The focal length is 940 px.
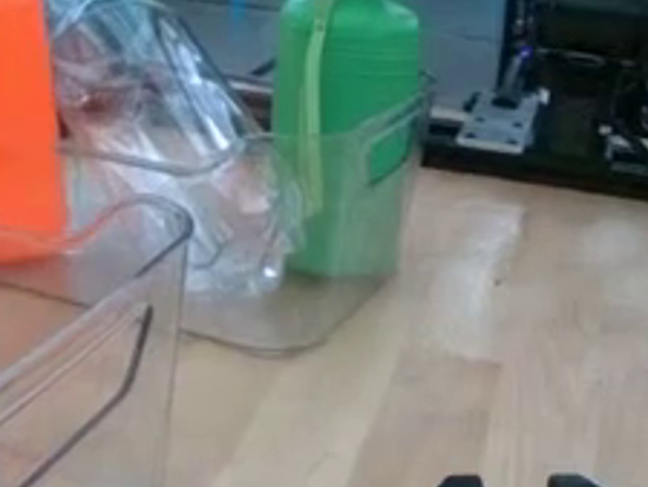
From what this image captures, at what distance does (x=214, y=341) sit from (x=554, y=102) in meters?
0.38

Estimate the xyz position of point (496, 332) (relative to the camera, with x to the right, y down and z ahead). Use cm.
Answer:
(8.8, 4.5, 46.4)

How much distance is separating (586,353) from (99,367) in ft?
0.90

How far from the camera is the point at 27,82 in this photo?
468 mm

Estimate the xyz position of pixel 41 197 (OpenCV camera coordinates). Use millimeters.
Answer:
(-140, -22, 491)

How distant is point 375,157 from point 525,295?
117mm

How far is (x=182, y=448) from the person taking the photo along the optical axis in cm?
36.1

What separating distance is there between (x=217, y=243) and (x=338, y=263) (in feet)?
0.23

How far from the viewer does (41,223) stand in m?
0.50

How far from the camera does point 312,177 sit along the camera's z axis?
0.45 metres

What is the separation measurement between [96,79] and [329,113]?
0.12m

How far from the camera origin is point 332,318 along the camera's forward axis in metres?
0.47

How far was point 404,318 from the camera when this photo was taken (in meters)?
0.47

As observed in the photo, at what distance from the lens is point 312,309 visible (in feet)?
1.56

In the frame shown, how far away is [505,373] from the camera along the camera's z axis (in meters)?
0.43

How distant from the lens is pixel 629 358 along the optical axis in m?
0.44

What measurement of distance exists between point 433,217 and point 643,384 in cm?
21.7

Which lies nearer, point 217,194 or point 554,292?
point 217,194

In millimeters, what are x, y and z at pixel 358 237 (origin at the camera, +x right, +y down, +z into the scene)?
(19, -2, 486)
